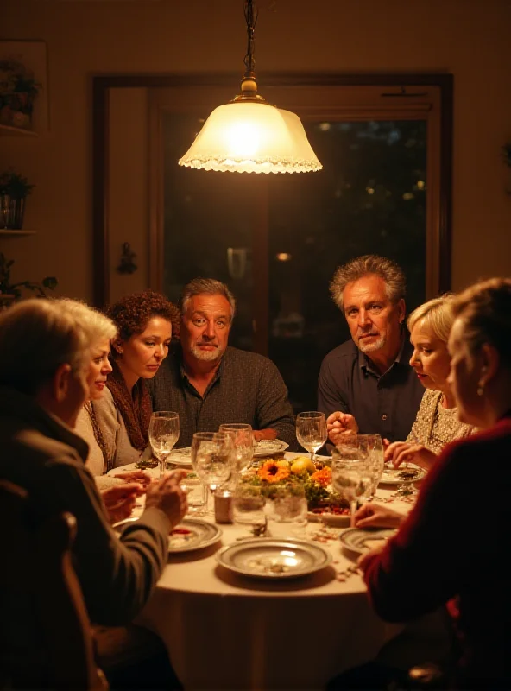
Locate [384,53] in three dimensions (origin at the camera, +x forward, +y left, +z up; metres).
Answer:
(4.39, -0.73, 1.65)

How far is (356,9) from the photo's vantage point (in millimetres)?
4383

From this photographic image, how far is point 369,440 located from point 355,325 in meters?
1.52

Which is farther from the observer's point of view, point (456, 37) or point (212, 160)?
point (456, 37)

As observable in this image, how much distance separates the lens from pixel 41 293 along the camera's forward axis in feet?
14.8

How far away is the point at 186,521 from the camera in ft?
6.52

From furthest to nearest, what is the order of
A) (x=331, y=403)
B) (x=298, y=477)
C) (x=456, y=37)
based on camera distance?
(x=456, y=37), (x=331, y=403), (x=298, y=477)

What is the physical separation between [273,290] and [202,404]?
1.43 m

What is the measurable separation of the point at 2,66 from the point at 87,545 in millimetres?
3721

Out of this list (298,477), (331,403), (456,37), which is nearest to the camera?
(298,477)

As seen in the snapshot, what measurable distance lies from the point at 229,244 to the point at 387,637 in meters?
3.29

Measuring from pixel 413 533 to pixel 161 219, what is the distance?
340 centimetres

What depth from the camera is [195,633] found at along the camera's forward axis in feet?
5.39

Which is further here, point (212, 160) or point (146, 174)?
point (146, 174)

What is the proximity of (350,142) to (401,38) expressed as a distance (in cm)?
68

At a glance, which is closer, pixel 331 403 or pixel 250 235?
pixel 331 403

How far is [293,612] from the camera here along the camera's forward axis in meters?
1.60

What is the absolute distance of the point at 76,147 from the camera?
4480 mm

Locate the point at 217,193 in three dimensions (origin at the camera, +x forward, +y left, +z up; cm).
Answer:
(471, 23, 93)

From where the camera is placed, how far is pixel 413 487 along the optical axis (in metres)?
2.38

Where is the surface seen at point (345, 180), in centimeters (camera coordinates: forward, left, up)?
(488, -57, 104)

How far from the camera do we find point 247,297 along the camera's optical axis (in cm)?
472

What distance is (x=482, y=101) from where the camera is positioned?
14.4ft
